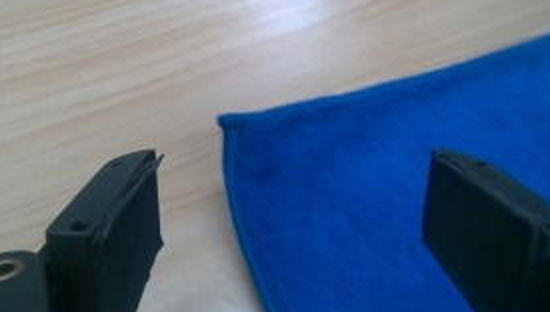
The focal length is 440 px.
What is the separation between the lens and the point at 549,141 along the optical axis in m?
0.204

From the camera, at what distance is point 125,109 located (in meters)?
0.195

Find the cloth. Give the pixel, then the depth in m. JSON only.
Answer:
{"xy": [471, 115], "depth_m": 0.211}

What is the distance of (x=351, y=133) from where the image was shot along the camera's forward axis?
0.642ft

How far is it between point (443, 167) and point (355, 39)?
0.155 metres

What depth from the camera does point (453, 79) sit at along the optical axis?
22.3 centimetres

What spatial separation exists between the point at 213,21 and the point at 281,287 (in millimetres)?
149

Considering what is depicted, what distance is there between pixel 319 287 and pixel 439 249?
6.4cm

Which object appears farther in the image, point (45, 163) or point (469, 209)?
point (45, 163)

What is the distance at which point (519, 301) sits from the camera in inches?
2.97

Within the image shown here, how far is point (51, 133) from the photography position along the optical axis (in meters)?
0.183

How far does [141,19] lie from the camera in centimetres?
23.1

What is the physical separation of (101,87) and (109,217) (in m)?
0.146

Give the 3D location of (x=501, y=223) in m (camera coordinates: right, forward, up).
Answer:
(0.040, 0.080, -0.012)

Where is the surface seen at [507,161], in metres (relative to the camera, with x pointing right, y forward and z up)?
(0.101, 0.195, -0.002)

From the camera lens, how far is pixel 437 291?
15.9 cm

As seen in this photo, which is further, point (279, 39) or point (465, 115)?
point (279, 39)

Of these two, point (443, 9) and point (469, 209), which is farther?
point (443, 9)
